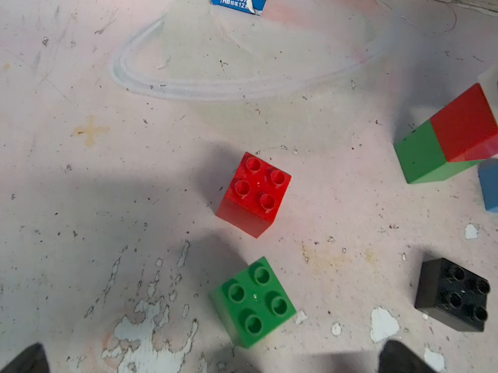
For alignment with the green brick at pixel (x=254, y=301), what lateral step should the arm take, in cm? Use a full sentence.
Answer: Lining my fingers up with the green brick at pixel (x=254, y=301) takes a sideways move of 2.1 centimeters to the right.
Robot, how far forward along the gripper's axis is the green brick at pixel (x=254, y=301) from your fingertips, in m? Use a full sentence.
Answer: Moving straight along its axis, the tool tip reaches the level of the green brick at pixel (x=254, y=301) after 0.063 meters.
